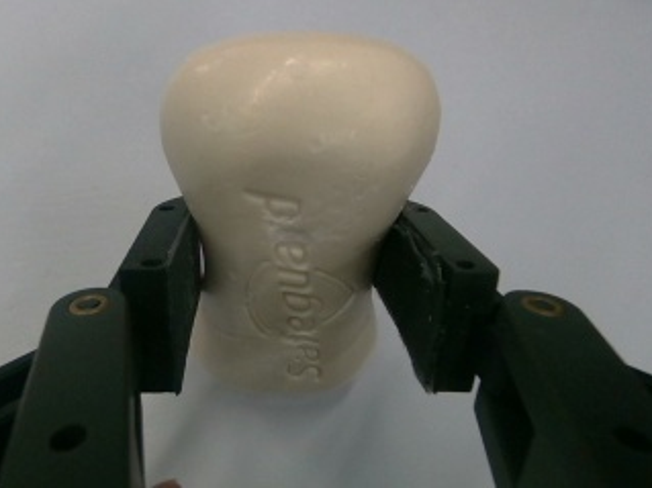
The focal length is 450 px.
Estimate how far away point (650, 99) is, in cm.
17.7
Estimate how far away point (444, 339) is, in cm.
7.9
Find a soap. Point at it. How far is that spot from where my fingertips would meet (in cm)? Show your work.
Where the fingertips would meet: pixel (281, 224), depth: about 10.8 cm
Soap: pixel (299, 115), depth: about 7.7 cm
Forward = object depth - fingertip depth = 7.7 - 10.8 = -3.1 cm
Right of the fingertips: about 0.2 cm
Down from the fingertips: about -1.7 cm
Total distance = sqrt(forward^2 + right^2 + down^2) = sqrt((-3.1)^2 + 0.2^2 + (-1.7)^2) = 3.5 cm
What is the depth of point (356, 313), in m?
0.10
